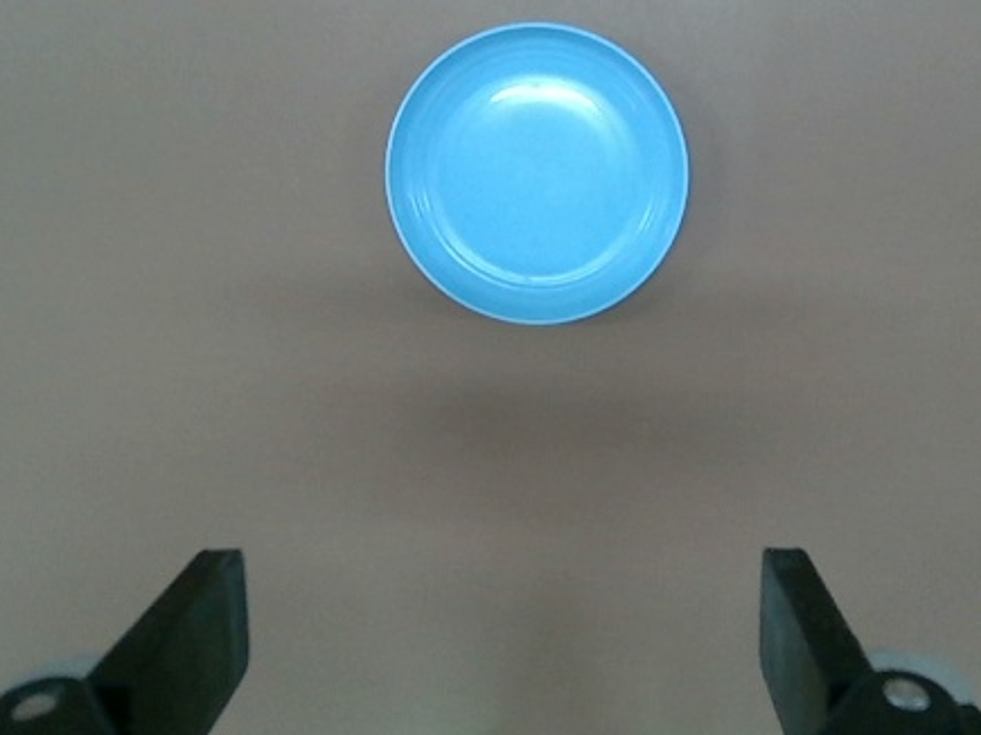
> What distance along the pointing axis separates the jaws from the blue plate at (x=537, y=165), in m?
~0.432 m.
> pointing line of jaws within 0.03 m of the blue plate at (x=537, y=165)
No.
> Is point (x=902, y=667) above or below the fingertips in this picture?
Below.
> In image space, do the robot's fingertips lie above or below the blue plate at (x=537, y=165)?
Below.
